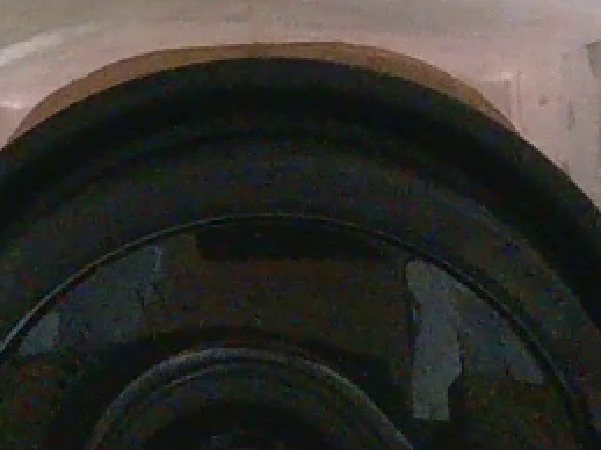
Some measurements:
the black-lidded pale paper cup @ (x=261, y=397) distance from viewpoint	3 inches
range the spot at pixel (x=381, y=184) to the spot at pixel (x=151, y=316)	1 inch
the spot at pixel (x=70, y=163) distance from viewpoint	3 inches
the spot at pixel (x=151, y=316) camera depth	3 inches
